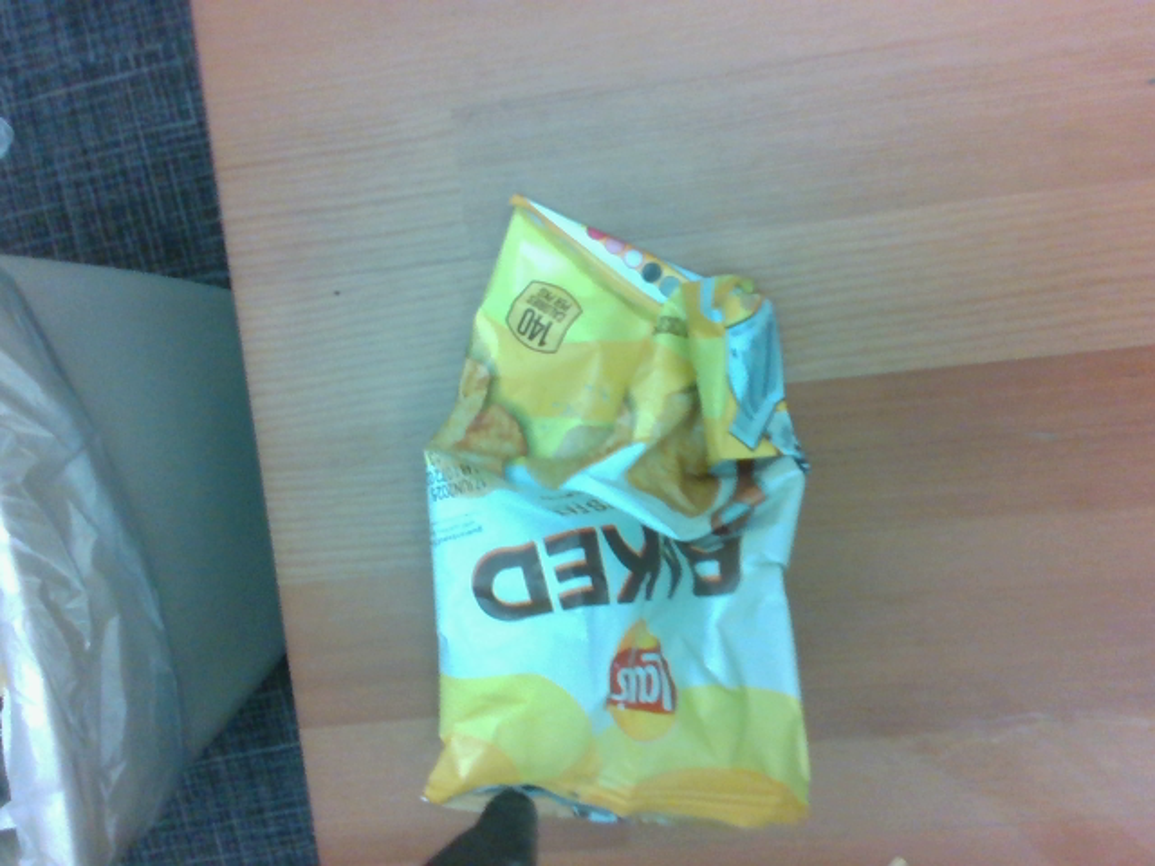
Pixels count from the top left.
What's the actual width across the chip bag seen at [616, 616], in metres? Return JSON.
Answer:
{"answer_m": 0.091}
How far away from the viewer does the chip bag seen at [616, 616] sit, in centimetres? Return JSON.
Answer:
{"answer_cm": 26.5}
